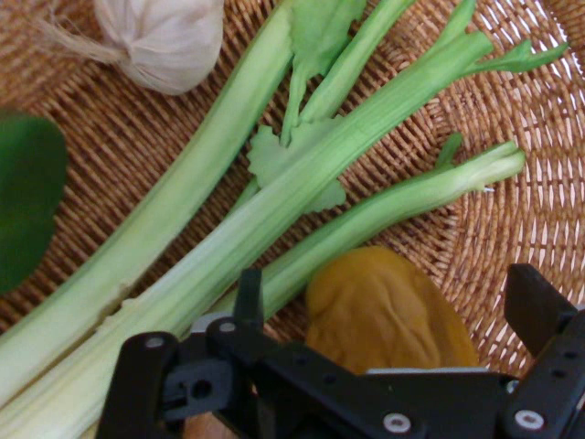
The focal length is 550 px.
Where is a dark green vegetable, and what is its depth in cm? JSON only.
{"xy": [27, 201], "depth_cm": 17.9}
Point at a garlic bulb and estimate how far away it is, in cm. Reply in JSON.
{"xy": [161, 37], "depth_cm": 19.3}
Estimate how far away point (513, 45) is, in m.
0.234
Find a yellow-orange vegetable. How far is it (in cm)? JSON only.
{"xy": [385, 315], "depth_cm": 18.2}
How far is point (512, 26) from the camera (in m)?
0.233
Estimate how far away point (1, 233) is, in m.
0.165
